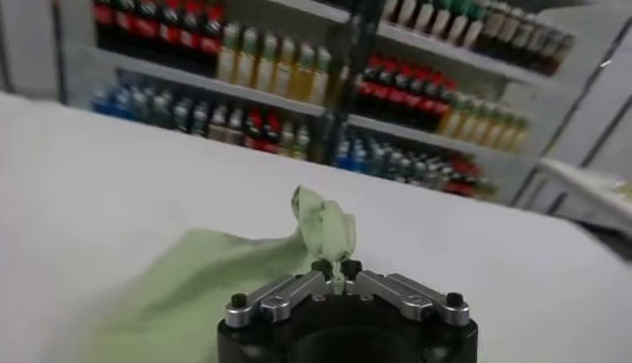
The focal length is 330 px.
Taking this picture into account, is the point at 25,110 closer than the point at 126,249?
No

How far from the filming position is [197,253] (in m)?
0.353

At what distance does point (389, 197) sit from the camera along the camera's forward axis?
24.92 inches

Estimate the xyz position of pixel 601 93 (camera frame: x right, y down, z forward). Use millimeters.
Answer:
(1854, -608, 2096)

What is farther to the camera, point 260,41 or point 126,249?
point 260,41

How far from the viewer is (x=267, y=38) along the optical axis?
122.4cm

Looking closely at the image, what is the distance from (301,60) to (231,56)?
0.264m

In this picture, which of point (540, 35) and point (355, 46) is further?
point (540, 35)

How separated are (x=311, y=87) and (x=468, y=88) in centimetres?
91.3

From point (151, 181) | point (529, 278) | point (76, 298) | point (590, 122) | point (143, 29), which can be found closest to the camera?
point (76, 298)

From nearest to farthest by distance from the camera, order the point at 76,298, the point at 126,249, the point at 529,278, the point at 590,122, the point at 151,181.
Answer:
the point at 76,298 → the point at 126,249 → the point at 151,181 → the point at 529,278 → the point at 590,122

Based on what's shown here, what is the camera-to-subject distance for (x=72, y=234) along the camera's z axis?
1.135ft

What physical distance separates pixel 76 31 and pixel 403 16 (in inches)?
46.01

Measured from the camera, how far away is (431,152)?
168.6cm

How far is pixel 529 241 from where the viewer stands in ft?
2.132

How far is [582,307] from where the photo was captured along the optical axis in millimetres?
508

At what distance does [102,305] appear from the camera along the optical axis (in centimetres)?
29.0

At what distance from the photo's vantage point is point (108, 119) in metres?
0.578

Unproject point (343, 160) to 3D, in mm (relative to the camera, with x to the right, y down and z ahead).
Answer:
(117, -116, 1426)

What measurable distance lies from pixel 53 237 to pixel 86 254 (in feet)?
0.138

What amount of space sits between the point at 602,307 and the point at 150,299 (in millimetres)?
665

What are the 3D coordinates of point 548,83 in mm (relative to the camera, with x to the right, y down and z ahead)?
(1012, -451, 1406)

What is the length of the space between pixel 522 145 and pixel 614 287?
1094 mm
